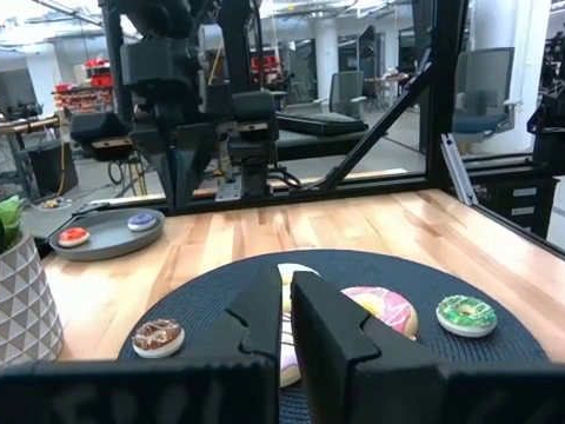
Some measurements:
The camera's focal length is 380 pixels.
- the red donut seen at 72,234 depth from viewpoint (m): 0.632
- range the grey plate seen at 106,234 to the red donut seen at 72,234 (m): 0.056
- true distance the spot at 123,231 to the spot at 57,317 (m): 0.299
- the grey plate seen at 106,234 camera depth (m): 0.658
